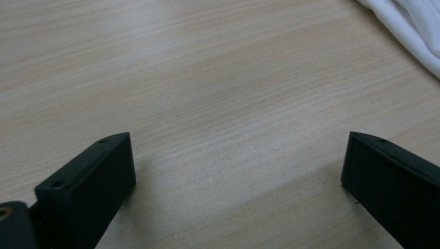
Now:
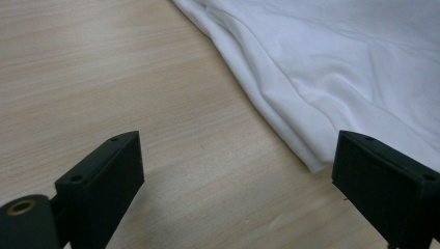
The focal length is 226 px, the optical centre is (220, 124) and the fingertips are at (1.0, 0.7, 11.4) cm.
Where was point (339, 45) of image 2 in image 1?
out of view
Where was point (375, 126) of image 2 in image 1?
out of view
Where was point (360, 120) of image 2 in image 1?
out of view
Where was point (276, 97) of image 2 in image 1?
out of view
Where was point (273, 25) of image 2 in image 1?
out of view
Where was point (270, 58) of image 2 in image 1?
[436, 10]
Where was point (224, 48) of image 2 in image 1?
[377, 4]
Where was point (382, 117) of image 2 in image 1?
out of view
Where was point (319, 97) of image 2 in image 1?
out of view
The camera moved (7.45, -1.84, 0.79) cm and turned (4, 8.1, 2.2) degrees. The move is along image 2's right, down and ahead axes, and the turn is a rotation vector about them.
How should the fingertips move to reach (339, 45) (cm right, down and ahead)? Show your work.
In image 1: out of view, so can't triangulate
Depth by eye ≈ 16.3 cm
Right of the camera ≈ 8.7 cm
Down from the camera ≈ -5.8 cm
Offset = (right, down, depth) − fingertips = (8.7, -5.8, 16.3) − (1.0, 0.7, 11.4) = (7.7, -6.5, 4.9) cm
Between the fingers? no
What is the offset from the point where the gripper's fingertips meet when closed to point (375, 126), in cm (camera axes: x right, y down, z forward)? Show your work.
In image 1: out of view, so can't triangulate
Depth by eye ≈ 12.2 cm
Right of the camera = (x − centre x) × depth ÷ focal length = (375 − 220) × 12.2 ÷ 226 = 8.4 cm
Down from the camera = (y − centre y) × depth ÷ focal length = (126 − 124) × 12.2 ÷ 226 = 0.1 cm
Offset = (right, down, depth) − fingertips = (8.4, 0.1, 12.2) − (1.0, 0.7, 11.4) = (7.4, -0.6, 0.8) cm
Between the fingers? no
